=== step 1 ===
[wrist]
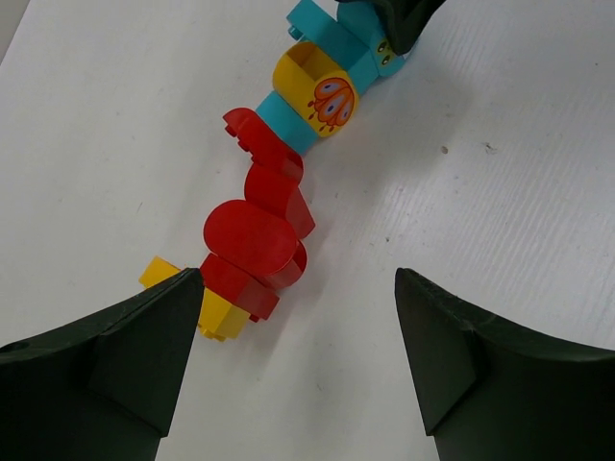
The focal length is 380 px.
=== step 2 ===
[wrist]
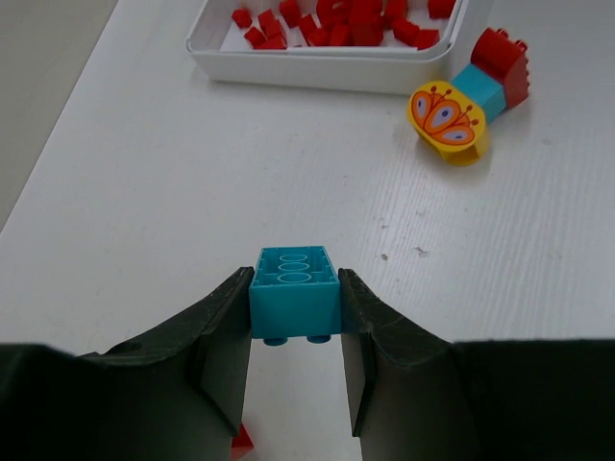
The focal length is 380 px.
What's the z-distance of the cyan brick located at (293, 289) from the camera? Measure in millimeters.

It's 128 millimeters away.

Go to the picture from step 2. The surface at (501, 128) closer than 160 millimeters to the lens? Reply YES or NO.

NO

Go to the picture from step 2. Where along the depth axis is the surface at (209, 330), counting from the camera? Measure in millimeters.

Maybe 86 millimeters.

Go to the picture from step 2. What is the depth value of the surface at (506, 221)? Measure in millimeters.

About 266 millimeters.

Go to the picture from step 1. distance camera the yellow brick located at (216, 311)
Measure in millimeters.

214 millimeters or so.

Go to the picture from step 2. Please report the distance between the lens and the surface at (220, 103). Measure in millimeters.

Close to 404 millimeters.

